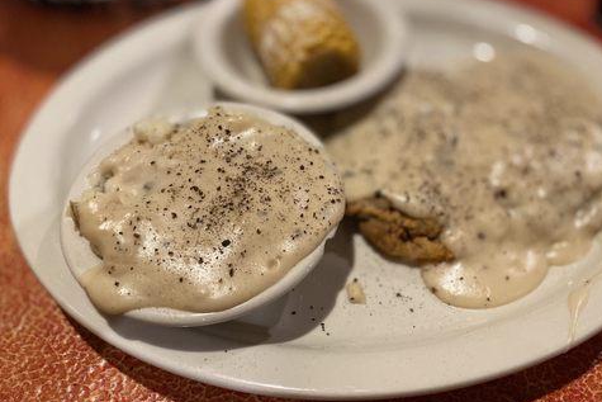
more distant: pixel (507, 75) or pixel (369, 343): Pixel (507, 75).
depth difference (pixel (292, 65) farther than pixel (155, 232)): 0.094 metres.
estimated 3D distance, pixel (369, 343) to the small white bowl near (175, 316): 0.088 metres.
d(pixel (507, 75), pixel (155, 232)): 0.233 metres.
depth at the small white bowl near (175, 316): 0.395 metres.
